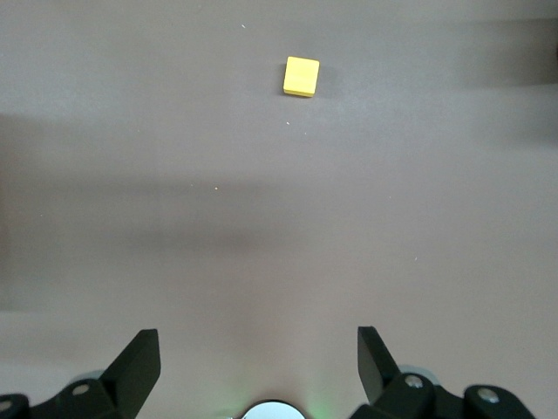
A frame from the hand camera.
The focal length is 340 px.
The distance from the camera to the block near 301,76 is 52.5 centimeters.
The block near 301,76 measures 5.2 centimeters across.
